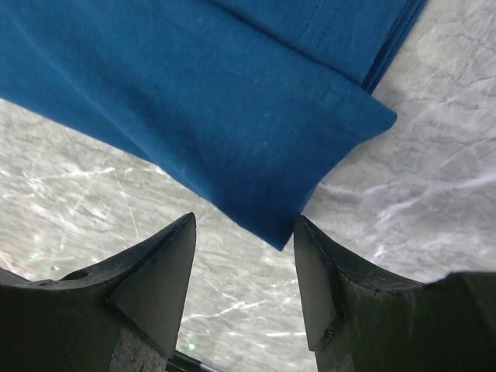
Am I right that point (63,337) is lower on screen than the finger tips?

Yes.

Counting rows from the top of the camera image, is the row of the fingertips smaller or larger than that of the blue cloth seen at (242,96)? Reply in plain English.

The row number is larger for the fingertips.

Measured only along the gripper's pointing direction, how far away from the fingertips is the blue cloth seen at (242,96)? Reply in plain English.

The remaining forward travel before the fingers are even with the blue cloth seen at (242,96) is 0.036 metres.

